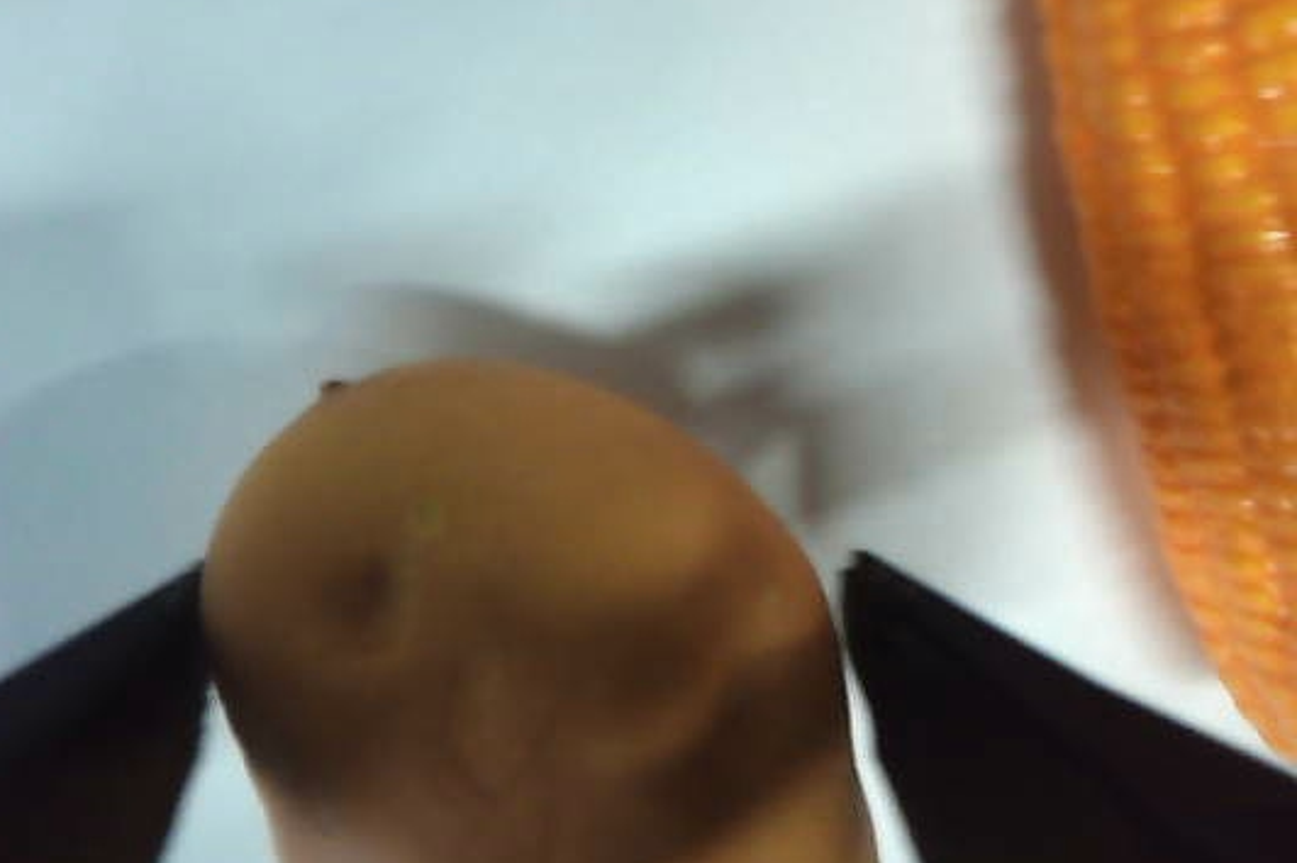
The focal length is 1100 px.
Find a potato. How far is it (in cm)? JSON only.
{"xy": [525, 647], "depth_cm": 9.7}
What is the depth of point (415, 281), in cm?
15.1
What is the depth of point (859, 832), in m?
0.110
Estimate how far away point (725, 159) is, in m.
0.153
